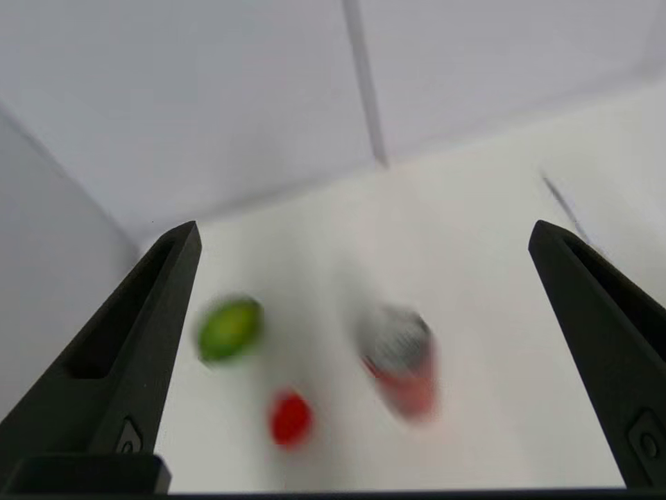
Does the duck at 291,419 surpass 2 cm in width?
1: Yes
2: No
1

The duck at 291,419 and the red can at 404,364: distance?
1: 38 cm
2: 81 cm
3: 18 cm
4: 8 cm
3

